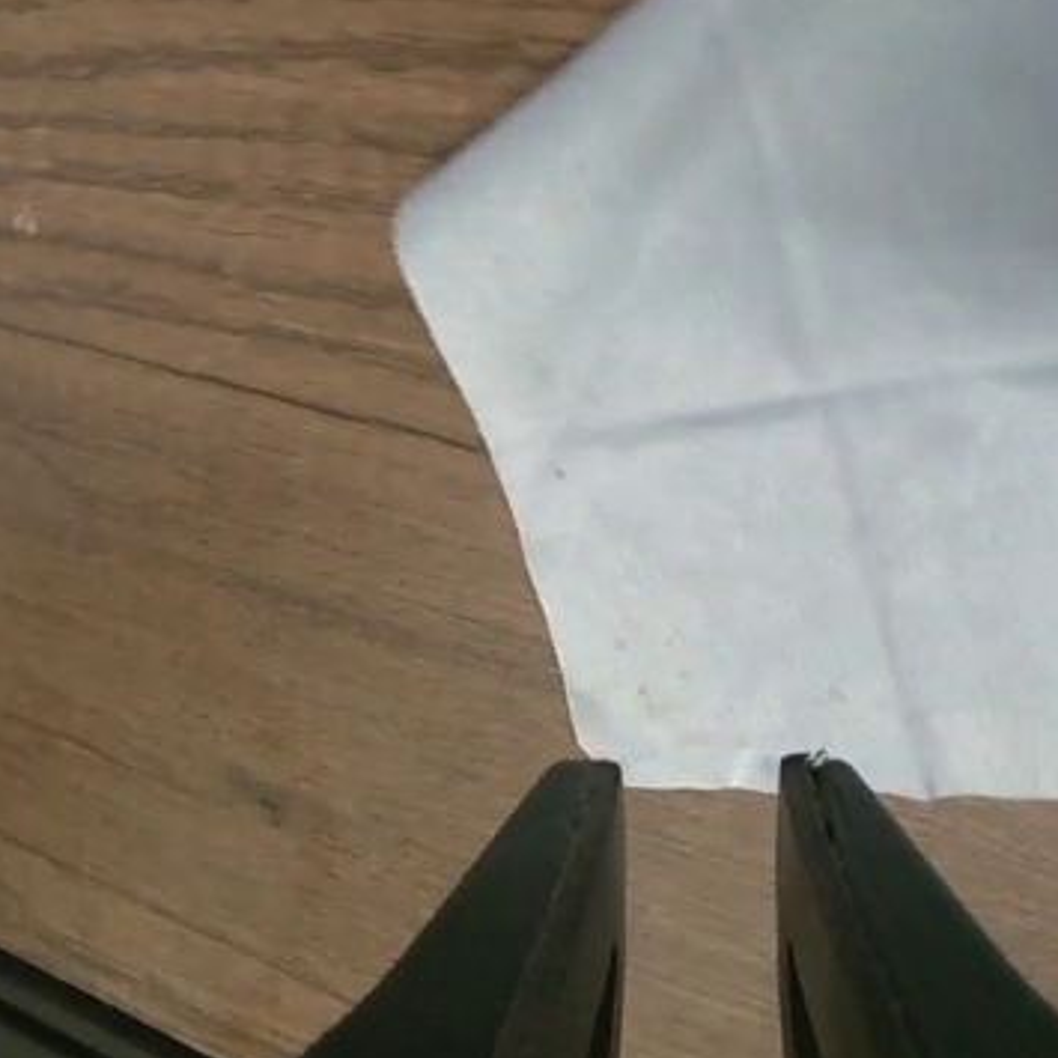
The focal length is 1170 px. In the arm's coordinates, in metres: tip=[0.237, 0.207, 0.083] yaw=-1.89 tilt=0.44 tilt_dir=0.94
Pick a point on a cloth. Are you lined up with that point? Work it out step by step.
Cloth: at (1014, 326)
Going straight down, the gripper lands at: (917, 517)
Offset right in the image: about 0.011 m
Offset up in the image: about 0.028 m
Image right, in the arm's axes = (cos(yaw), sin(yaw)) = (cos(-1.89), sin(-1.89)) = (-0.314, -0.949)
Image up, in the arm's axes = (-sin(yaw), cos(yaw)) = (0.949, -0.314)
Move = offset right * image right + offset up * image up = 0.011 * (-0.314, -0.949) + 0.028 * (0.949, -0.314) = (0.023, -0.019) m
Target = tip + move = (0.237, 0.207) + (0.023, -0.019) = (0.260, 0.188) m
Distance to move = sqrt(0.023^2 + (-0.019)^2) = 0.030 m
Lined up (within 0.02 m)? 0.030 >= 0.02, so no
